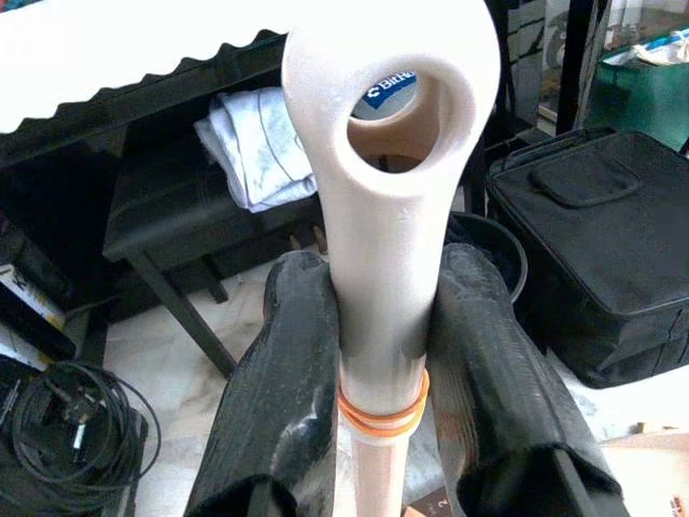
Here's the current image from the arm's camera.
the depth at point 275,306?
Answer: It's about 77 mm away.
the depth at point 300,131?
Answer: It's about 64 mm away.
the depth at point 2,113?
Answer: It's about 572 mm away.
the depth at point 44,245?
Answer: It's about 1021 mm away.
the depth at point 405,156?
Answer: It's about 76 mm away.
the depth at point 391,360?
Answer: It's about 92 mm away.
